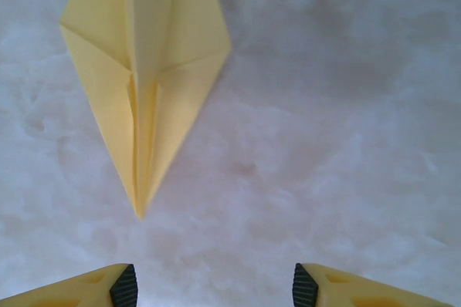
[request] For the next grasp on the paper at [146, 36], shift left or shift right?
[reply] left
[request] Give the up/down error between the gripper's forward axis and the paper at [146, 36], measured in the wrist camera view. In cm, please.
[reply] 6.0 up
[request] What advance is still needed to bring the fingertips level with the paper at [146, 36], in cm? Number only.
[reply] 16.3
